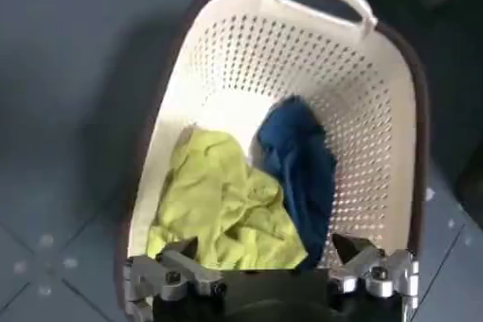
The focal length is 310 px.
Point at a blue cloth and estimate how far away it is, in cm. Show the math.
Location: (301, 170)
Opposite edges: (275, 105), (327, 235)
Apparent span = sqrt((327 - 275)^2 + (235 - 105)^2) = 140 px
True span: about 25.4 cm
Depth = focal length * true span / apparent span = 310 * 25.4 / 140 = 56.2 cm
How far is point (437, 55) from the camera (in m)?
0.769
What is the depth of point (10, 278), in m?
0.483
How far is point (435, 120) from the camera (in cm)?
71.5
